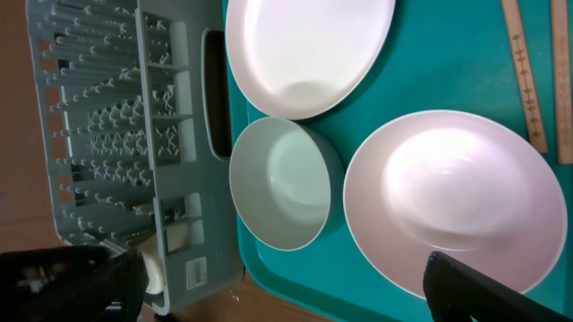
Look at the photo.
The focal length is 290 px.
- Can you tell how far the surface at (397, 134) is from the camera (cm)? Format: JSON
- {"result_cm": 20.0}
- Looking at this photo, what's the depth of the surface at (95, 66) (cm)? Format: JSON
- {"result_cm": 53.1}
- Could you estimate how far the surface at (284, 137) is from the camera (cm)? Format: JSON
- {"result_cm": 29.5}
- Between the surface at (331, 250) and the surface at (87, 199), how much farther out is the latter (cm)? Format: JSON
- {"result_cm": 33.3}
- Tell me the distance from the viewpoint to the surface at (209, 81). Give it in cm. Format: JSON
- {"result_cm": 34.0}
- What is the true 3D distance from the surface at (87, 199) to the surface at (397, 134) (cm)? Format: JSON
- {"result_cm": 65.8}
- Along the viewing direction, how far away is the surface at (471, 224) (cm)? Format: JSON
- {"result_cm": 20.0}
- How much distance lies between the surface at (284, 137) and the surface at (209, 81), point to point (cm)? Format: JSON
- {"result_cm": 11.9}
